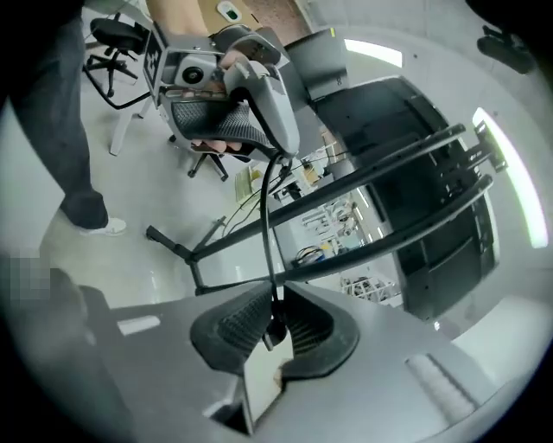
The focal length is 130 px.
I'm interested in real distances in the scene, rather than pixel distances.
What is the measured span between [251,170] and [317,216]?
283.9cm

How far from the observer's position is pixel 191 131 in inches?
3.38

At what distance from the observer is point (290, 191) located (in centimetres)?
189.0

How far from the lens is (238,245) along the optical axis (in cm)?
113.1

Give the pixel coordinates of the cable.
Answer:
(266, 225)

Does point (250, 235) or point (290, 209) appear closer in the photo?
point (290, 209)

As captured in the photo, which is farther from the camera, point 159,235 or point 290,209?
point 159,235

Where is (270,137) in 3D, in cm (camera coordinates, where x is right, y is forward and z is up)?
(-0.8, 10.6, 7.3)

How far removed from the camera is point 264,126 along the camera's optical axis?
0.332 feet

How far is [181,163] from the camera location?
83.3cm

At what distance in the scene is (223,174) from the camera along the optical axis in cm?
127.5

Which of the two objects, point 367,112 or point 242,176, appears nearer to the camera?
point 367,112

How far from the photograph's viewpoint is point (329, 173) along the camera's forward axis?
1250 millimetres

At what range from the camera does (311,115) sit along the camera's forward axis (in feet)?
1.999

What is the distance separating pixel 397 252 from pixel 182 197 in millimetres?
1177

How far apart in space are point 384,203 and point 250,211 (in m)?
1.290

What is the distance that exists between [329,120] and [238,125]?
21.43 inches

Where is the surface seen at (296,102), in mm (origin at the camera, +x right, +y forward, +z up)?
(90, 532, 590)
